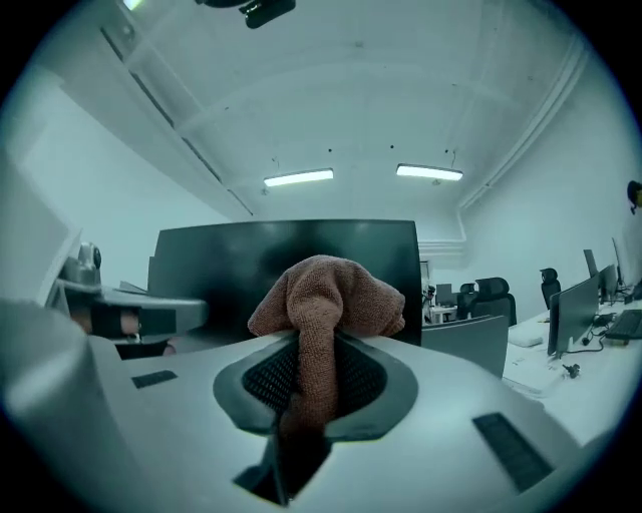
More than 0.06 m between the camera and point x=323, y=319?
yes
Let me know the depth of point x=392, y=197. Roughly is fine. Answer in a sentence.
The distance from the camera to point x=392, y=197 comes out to 3.2 m.
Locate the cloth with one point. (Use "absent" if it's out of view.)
x=326, y=296
